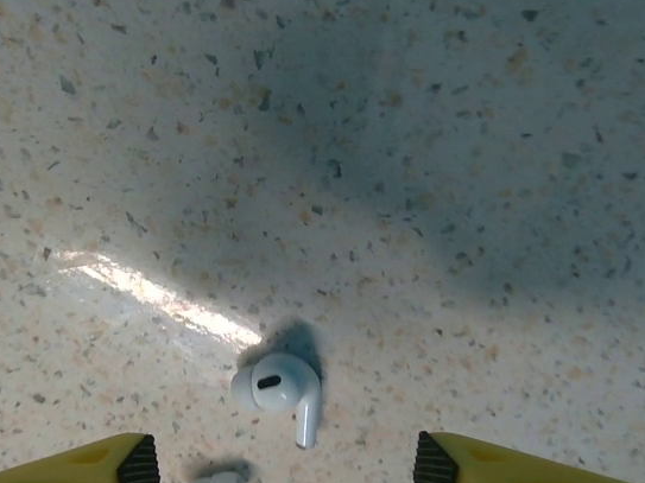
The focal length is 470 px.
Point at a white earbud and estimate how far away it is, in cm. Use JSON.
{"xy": [280, 383], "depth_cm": 11.6}
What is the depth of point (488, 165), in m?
0.106
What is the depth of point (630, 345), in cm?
12.2
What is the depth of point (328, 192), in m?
0.111
